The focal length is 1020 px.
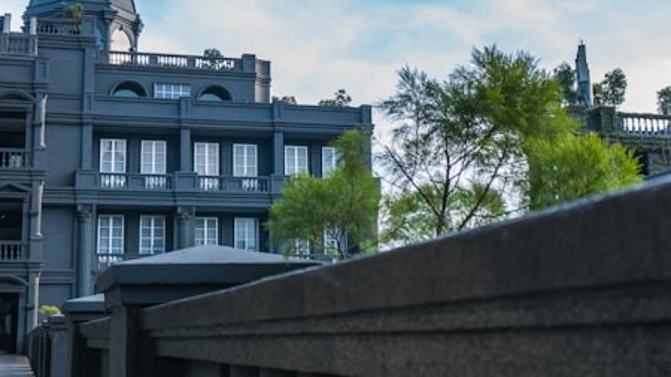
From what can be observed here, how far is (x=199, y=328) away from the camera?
2776mm

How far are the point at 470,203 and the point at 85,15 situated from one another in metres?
36.1

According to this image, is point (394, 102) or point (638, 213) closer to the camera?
point (638, 213)

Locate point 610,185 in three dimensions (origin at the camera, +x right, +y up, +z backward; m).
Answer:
(3.57, 0.05, -13.24)

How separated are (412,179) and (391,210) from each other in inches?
27.0

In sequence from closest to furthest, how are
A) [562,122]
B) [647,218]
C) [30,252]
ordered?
[647,218] → [562,122] → [30,252]

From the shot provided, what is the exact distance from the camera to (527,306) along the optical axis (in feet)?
3.27

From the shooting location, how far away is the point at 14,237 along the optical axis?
1584 inches

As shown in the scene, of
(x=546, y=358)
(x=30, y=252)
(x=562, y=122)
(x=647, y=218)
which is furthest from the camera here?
(x=30, y=252)

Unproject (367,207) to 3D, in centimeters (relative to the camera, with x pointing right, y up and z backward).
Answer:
(55, -33, -1771)

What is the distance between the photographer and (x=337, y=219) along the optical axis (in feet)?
59.8

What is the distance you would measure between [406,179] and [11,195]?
25.9 m

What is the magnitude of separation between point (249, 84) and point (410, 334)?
43215 mm

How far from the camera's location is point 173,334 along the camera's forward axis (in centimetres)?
312

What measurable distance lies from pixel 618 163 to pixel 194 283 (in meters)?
11.6

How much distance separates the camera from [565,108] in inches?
617

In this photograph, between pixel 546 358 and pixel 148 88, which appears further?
pixel 148 88

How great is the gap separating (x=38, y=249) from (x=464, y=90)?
25985 mm

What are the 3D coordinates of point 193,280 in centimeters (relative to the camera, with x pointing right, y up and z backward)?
(-47, -31, -339)

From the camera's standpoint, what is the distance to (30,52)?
40.5 meters

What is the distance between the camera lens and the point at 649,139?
2832 centimetres

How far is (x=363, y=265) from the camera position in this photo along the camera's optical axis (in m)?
1.46
